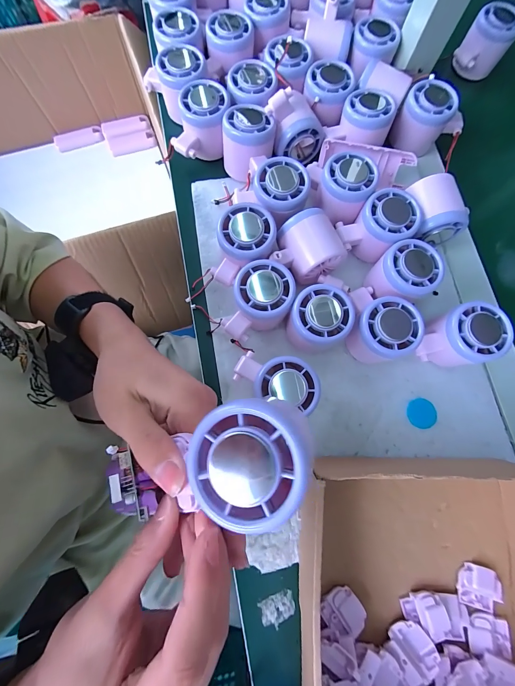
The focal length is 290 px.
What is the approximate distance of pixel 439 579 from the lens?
26.6 cm

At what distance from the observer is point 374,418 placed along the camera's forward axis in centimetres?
29.0

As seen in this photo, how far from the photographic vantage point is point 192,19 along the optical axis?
33.8cm

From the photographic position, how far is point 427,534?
0.887 feet

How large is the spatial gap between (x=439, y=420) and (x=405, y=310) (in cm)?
12.0

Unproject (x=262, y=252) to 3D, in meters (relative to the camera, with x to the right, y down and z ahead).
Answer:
(0.005, -0.084, 0.270)

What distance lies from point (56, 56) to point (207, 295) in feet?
2.07

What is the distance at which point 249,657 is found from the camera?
0.833 ft

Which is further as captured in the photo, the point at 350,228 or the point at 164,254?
the point at 164,254

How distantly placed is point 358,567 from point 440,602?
0.232 ft

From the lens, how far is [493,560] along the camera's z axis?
26.4 cm

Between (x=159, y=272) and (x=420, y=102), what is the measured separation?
40.1cm

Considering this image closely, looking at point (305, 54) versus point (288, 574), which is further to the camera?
point (305, 54)

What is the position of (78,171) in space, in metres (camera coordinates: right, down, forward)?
(-0.425, -0.409, 0.694)

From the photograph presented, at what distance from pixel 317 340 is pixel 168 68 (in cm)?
34.1

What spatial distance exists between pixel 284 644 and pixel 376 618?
0.08 m

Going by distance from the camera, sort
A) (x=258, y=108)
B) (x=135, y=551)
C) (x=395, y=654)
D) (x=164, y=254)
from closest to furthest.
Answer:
(x=135, y=551) → (x=395, y=654) → (x=258, y=108) → (x=164, y=254)

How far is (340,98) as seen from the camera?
1.052 ft

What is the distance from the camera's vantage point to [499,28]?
366 millimetres

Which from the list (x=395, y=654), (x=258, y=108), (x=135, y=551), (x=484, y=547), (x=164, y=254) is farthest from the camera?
(x=164, y=254)

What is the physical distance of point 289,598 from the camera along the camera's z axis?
262 mm

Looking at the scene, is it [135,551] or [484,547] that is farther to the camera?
[484,547]

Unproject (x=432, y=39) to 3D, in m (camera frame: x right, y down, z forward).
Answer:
(0.193, -0.335, 0.322)
